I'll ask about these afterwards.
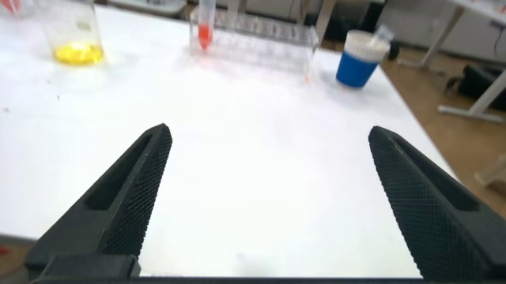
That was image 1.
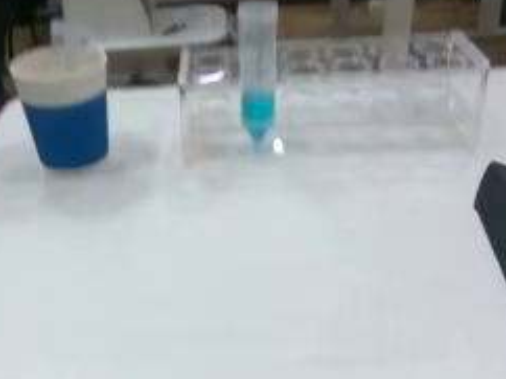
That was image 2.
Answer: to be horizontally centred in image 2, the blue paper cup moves right.
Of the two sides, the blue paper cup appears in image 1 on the right.
